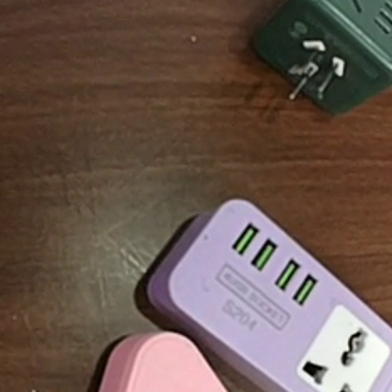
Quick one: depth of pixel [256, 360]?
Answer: 20.2 cm
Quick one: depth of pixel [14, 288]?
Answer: 20.9 cm
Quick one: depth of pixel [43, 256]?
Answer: 21.6 cm
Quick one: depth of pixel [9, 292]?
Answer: 20.9 cm
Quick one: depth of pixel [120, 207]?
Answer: 23.0 cm
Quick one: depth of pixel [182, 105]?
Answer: 24.8 cm
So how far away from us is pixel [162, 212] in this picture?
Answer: 23.5 cm
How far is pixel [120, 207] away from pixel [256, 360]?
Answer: 8.2 cm
